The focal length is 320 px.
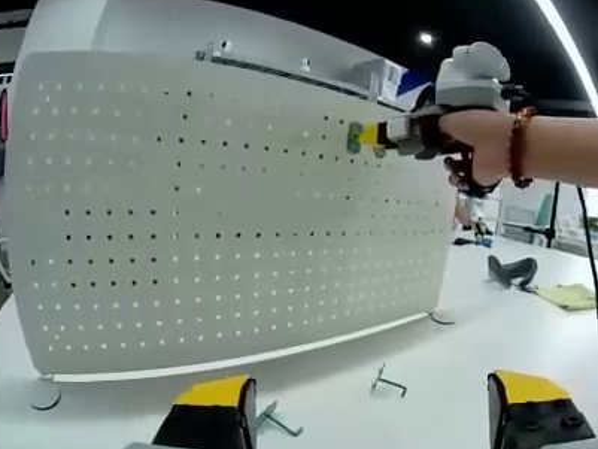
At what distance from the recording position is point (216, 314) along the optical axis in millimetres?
376

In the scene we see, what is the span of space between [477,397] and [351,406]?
0.170 m

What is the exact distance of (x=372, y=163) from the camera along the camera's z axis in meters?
0.447

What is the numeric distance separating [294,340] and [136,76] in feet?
1.305

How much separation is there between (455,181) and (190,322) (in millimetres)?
350

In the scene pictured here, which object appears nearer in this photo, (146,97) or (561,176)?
(561,176)

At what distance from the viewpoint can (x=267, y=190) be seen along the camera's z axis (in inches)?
15.01

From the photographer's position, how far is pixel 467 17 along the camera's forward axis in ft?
8.167

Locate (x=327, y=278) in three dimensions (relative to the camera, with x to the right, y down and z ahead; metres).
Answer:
(0.040, 0.077, 0.449)

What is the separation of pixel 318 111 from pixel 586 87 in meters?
4.078

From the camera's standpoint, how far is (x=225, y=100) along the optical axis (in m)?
0.334

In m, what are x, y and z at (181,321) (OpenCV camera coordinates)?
(-0.149, 0.115, 0.356)

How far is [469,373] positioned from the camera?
37.5cm

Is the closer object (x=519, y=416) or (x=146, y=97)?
(x=519, y=416)

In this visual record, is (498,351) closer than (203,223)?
No

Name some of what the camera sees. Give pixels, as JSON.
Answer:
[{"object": "beaded bracelet", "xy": [518, 148]}]

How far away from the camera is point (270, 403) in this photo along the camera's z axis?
32.6 centimetres

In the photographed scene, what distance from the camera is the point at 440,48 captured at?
3.320 m
